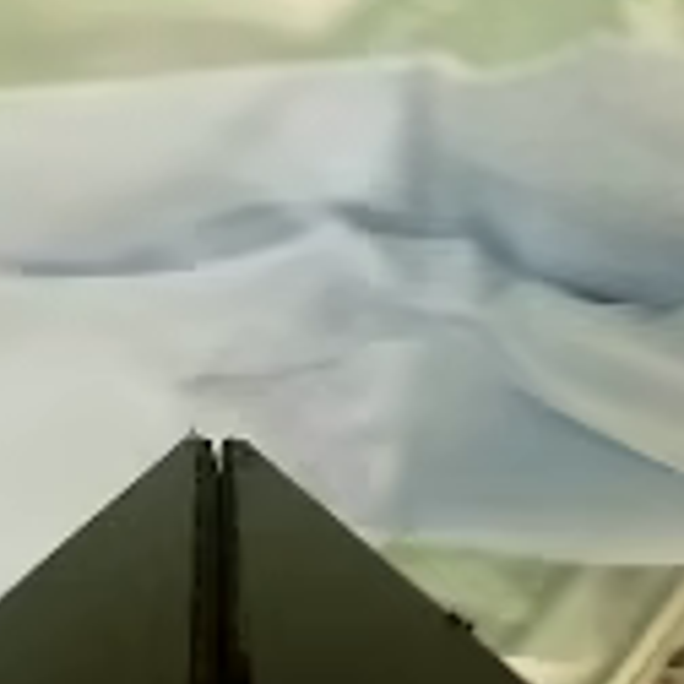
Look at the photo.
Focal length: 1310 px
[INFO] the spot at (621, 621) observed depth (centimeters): 61.0
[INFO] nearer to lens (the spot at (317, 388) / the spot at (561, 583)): spot at (317, 388)
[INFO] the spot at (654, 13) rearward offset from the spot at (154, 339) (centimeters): 11.7
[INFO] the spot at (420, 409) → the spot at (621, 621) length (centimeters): 19.9
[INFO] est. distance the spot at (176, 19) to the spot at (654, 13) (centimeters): 23.4
